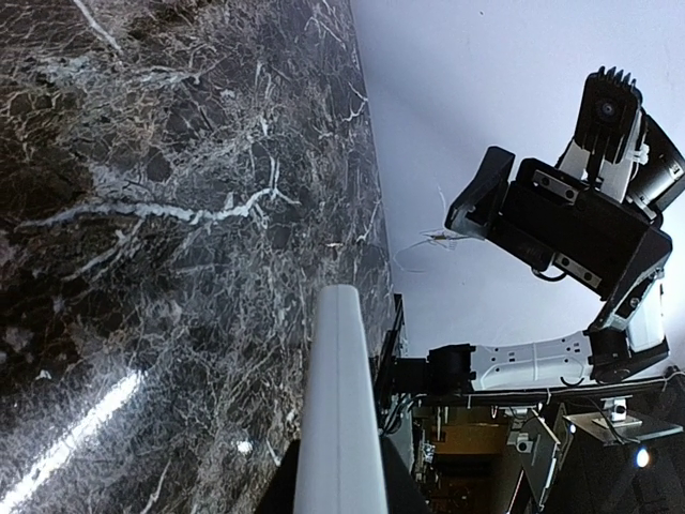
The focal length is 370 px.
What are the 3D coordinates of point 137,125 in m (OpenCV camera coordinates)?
(-0.086, -0.058, 0.138)

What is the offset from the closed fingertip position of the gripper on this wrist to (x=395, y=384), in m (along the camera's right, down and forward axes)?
(0.100, 0.155, 0.488)

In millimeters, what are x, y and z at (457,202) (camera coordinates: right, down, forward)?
(69, -31, 194)

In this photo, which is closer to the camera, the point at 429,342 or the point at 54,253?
the point at 54,253

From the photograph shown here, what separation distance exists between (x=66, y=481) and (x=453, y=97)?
0.699 meters

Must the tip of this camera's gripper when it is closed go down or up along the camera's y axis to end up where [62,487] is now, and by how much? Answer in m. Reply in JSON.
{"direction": "down", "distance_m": 0.028}

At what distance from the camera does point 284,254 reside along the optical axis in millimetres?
273

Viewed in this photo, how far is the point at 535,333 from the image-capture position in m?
0.714

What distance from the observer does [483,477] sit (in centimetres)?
424.3

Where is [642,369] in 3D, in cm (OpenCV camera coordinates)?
(44.4, 16.0, 38.1)

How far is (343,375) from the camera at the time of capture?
0.293 feet

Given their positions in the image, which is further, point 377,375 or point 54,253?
point 377,375

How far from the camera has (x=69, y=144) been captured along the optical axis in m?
0.106

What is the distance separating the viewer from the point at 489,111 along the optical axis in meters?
0.588

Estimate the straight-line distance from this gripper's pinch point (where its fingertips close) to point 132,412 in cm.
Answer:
9.4

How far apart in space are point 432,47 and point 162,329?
0.640m

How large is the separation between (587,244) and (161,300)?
0.254 meters

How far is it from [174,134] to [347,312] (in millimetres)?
121

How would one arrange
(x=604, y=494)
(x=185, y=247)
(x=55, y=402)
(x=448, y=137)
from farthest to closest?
(x=604, y=494)
(x=448, y=137)
(x=185, y=247)
(x=55, y=402)

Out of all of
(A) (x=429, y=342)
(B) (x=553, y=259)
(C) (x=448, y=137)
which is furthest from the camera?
(A) (x=429, y=342)

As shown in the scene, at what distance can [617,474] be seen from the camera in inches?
106.98

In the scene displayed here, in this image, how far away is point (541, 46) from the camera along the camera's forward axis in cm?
51.4

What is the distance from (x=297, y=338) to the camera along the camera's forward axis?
287mm

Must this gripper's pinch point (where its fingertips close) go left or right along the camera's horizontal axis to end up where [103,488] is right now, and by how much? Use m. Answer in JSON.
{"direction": "left", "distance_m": 0.093}

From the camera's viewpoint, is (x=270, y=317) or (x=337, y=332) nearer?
(x=337, y=332)

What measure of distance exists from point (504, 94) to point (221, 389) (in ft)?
2.114

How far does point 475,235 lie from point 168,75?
0.205m
